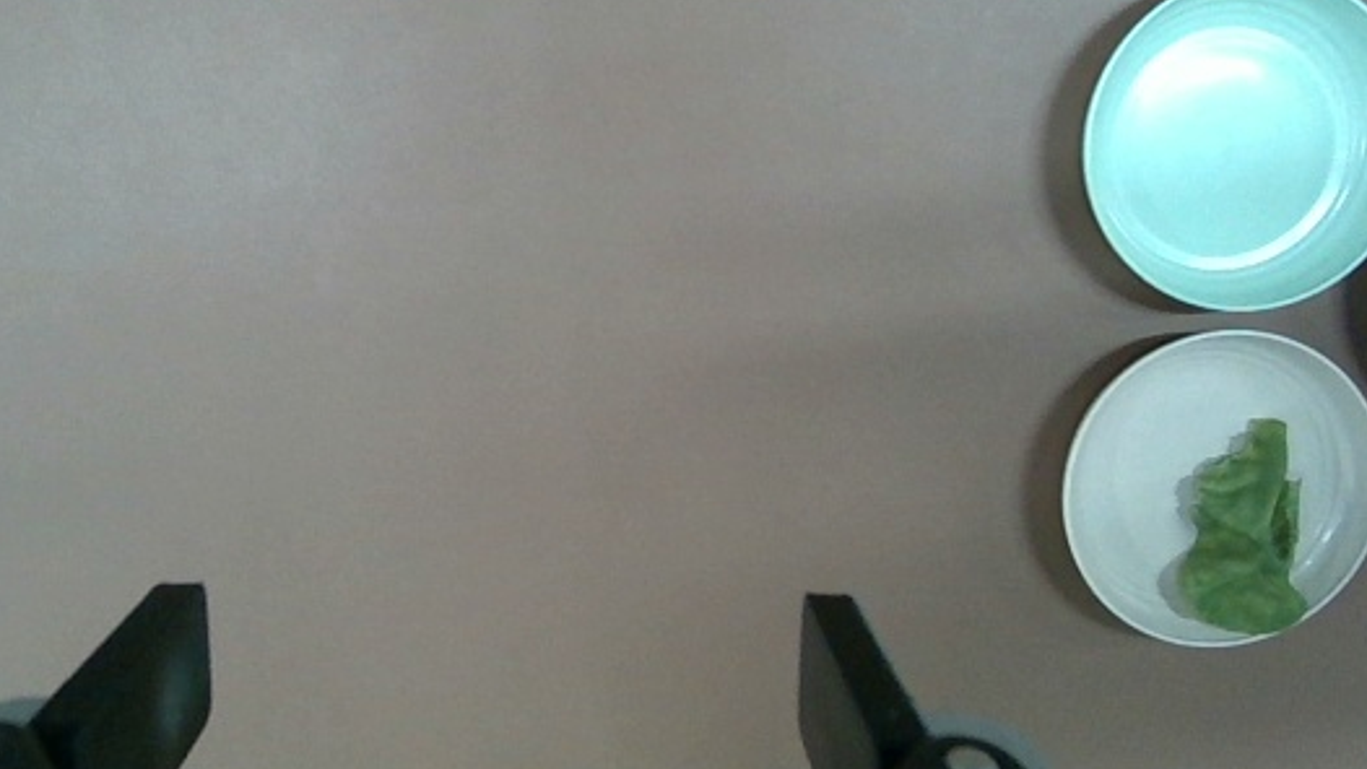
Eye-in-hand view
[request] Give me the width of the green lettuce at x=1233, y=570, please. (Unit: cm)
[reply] 6.1 cm
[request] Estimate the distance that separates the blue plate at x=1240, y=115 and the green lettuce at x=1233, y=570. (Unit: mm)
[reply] 276 mm
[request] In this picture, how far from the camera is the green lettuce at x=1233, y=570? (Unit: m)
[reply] 0.608 m
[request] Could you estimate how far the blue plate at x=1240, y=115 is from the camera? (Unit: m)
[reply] 0.599 m
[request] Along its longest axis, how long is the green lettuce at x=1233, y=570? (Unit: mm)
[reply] 108 mm
